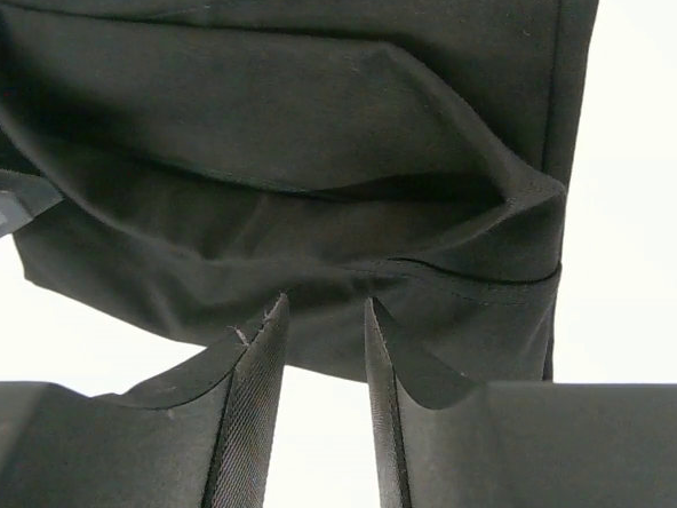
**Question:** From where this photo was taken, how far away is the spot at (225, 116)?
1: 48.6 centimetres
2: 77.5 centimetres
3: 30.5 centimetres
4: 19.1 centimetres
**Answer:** 4

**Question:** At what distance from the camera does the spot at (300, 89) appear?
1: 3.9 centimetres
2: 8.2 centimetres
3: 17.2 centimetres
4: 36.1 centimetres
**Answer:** 3

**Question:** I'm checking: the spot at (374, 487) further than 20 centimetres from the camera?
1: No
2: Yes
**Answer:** 2

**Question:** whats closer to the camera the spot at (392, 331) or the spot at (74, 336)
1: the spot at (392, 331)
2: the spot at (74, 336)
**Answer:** 1

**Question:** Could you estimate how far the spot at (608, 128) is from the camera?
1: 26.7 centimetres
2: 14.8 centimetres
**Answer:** 2

